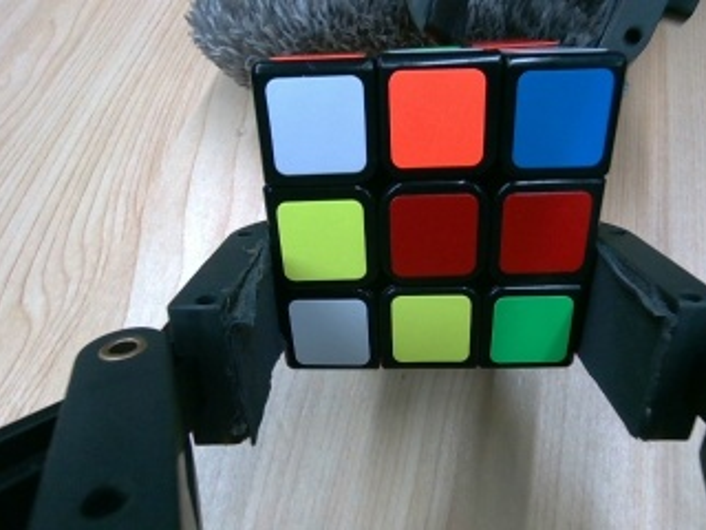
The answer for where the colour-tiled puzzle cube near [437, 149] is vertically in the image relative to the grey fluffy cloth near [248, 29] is down.
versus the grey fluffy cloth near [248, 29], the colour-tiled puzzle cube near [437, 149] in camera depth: closer
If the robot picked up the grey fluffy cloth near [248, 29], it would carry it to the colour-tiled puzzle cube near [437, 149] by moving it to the right in the frame.
